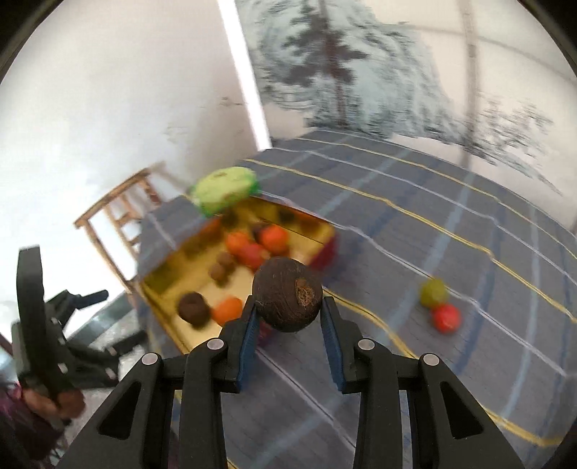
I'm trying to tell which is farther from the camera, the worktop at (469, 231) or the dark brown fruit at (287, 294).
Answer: the worktop
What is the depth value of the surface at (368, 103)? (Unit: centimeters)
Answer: approx. 65 centimeters
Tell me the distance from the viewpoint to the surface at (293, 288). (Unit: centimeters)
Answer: approx. 10 centimeters
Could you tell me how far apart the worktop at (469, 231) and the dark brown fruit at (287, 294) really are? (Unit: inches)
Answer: approx. 15 inches
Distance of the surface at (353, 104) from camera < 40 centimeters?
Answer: no
